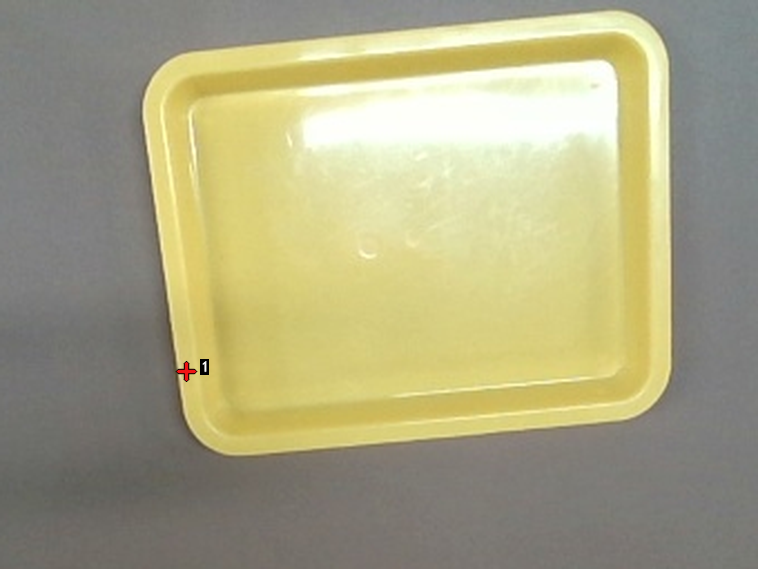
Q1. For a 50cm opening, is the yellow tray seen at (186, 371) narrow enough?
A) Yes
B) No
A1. A

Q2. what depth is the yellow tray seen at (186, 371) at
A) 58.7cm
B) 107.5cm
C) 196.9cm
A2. A

